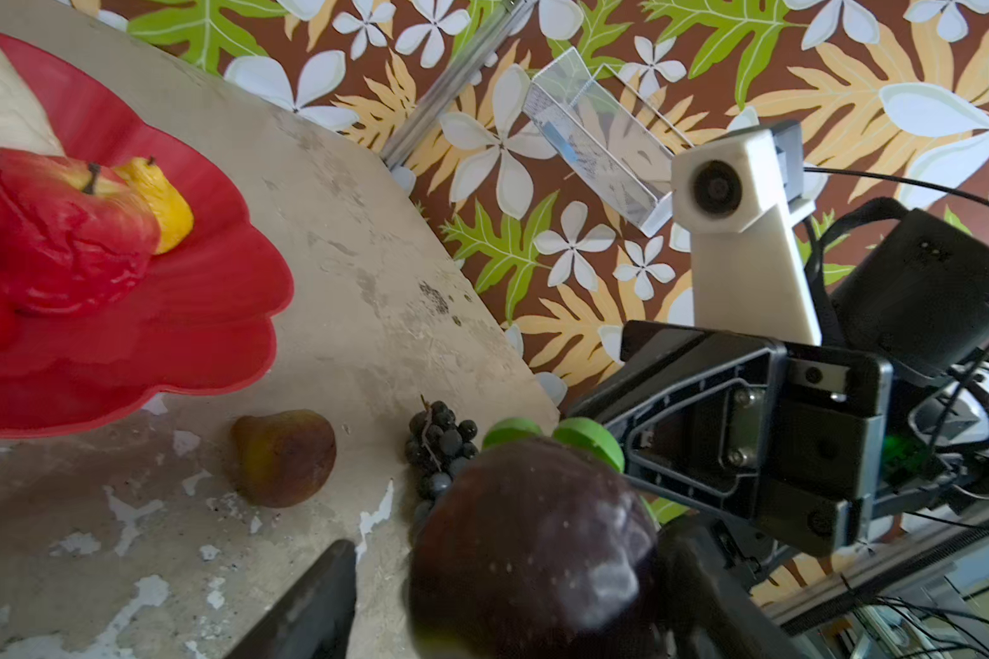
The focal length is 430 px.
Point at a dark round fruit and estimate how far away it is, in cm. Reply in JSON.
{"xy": [531, 591], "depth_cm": 7.9}
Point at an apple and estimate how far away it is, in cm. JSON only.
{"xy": [61, 234], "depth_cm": 19.9}
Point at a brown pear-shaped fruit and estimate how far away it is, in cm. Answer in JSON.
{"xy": [285, 443], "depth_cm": 24.1}
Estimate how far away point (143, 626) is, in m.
0.185
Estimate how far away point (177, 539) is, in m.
0.212
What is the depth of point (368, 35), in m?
0.655
